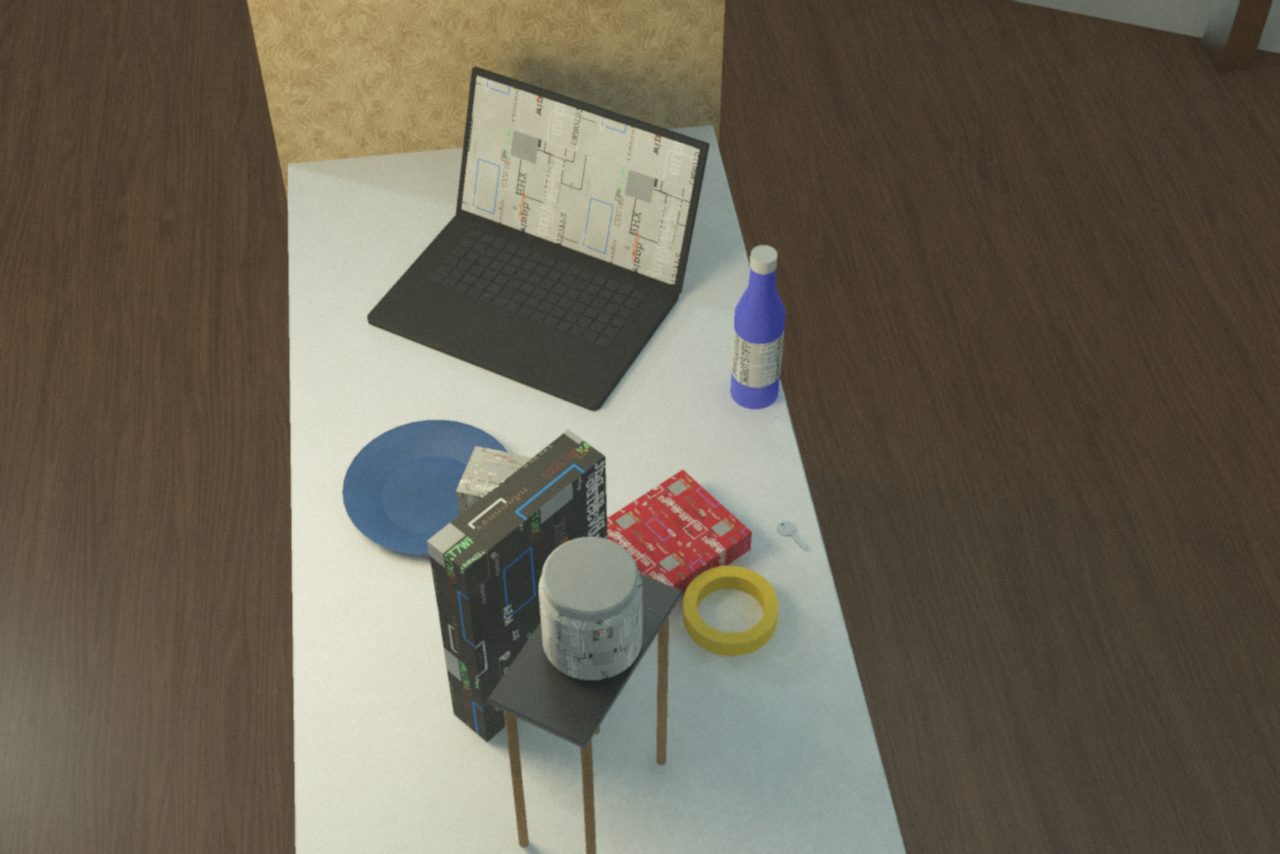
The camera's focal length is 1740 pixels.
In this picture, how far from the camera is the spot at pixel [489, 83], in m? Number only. 2.25
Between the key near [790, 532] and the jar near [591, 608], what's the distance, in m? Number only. 0.58
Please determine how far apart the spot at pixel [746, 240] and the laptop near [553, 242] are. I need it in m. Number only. 1.20
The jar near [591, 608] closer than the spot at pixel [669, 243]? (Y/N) Y.
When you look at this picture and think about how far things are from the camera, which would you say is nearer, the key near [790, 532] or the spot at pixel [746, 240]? key near [790, 532]
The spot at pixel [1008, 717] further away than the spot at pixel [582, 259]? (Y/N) Y.
